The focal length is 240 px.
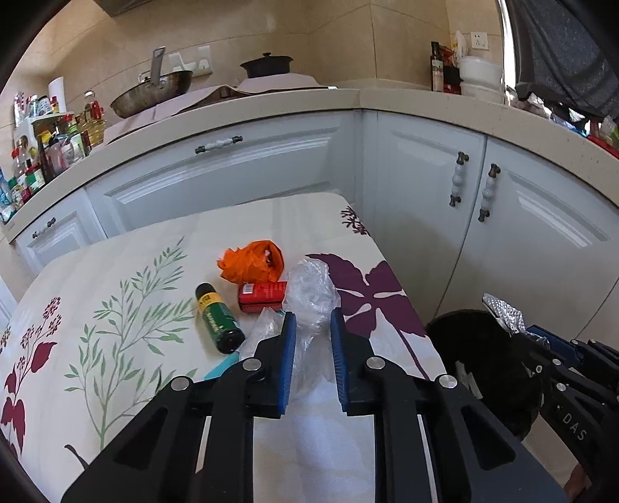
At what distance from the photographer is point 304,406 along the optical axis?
12.8 cm

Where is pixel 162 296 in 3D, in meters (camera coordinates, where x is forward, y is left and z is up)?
(0.213, 0.159, -0.039)

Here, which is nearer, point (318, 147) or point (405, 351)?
point (405, 351)

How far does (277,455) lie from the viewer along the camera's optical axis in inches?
4.04

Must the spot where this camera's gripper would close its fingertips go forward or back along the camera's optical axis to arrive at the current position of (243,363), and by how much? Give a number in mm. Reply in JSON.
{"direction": "back", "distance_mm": 53}

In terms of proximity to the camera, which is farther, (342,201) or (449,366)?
(449,366)

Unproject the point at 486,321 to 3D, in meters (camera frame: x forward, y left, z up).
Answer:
(0.354, -0.332, -0.118)

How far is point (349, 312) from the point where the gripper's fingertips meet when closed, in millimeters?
61

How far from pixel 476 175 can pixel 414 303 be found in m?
0.462

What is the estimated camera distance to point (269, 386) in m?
0.072

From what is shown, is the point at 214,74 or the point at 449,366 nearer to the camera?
the point at 449,366

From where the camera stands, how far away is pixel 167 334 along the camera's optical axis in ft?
0.574

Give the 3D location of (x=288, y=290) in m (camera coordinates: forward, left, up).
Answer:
(0.135, 0.014, -0.018)

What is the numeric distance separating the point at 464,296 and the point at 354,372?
550 mm

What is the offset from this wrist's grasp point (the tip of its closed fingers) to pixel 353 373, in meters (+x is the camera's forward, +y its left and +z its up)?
(-0.055, -0.014, -0.005)

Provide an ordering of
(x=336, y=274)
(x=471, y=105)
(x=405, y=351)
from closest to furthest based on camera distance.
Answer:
(x=405, y=351), (x=336, y=274), (x=471, y=105)

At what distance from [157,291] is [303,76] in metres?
0.783

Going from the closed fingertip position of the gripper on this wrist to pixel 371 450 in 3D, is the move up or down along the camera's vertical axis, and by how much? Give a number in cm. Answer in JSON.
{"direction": "down", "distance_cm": 7.5}

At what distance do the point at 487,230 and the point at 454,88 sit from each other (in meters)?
0.633

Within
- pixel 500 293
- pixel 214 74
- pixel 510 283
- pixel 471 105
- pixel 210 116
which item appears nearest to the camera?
pixel 471 105

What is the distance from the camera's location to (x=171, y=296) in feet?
0.697

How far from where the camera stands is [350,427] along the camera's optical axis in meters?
0.115

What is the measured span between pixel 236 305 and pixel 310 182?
0.548 metres

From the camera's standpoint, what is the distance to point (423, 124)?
0.429 meters

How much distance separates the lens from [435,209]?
50.4 cm

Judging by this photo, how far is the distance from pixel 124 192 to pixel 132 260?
0.329 metres

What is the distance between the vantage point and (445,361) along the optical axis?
0.410 m
